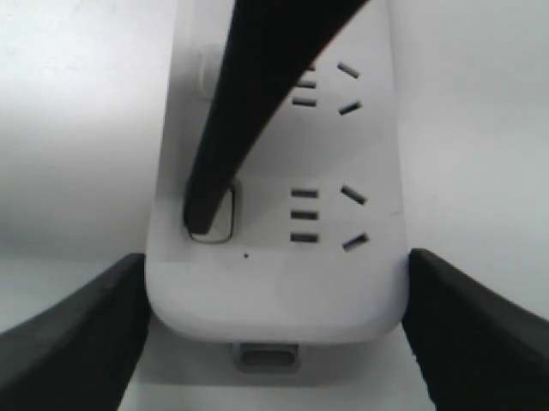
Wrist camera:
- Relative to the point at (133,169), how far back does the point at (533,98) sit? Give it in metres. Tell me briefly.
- The gap is 0.035 meters.
